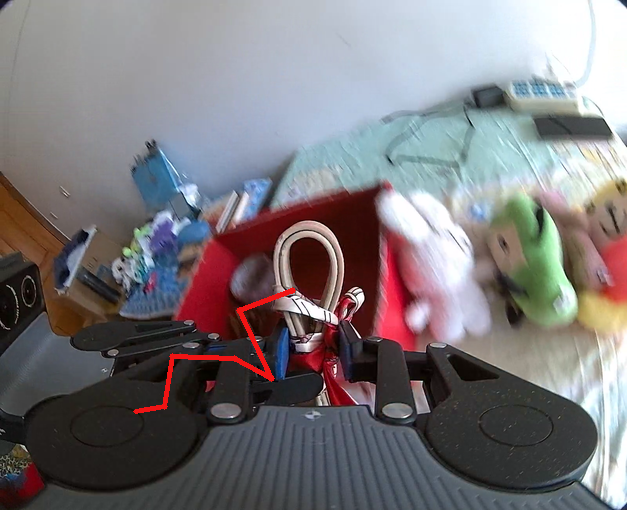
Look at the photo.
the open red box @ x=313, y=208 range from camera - 36.6 centimetres.
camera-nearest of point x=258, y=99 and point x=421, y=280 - Point x=421, y=280.
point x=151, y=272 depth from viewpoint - 88.6 centimetres.
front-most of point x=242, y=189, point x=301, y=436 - Point x=301, y=436.
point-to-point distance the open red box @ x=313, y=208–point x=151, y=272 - 76.9 centimetres.
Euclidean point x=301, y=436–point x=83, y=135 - 141.5 centimetres.
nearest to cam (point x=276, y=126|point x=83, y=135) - Point x=276, y=126.
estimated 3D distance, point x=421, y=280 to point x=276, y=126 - 65.3 centimetres.
